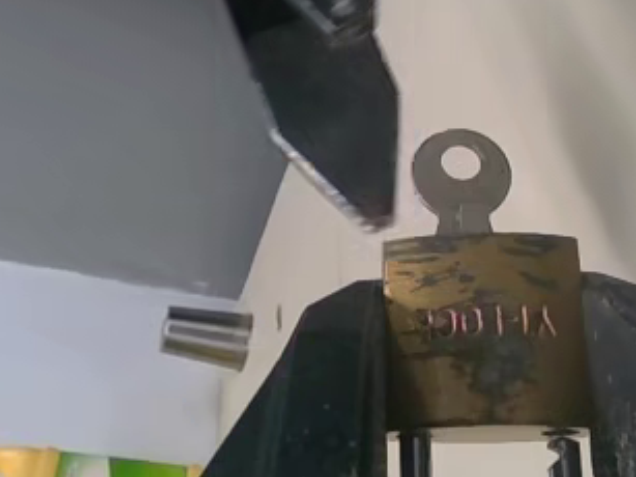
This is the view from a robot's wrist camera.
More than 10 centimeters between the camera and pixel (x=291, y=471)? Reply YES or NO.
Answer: NO.
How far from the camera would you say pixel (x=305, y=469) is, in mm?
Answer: About 65 millimeters.
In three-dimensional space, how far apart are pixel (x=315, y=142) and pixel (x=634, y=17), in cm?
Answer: About 13.9 centimeters.
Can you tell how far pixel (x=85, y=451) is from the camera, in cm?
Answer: About 71.3 centimeters.
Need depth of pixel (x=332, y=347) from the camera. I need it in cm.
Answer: About 7.9 centimeters.
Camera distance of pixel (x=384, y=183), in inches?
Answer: About 4.6 inches.
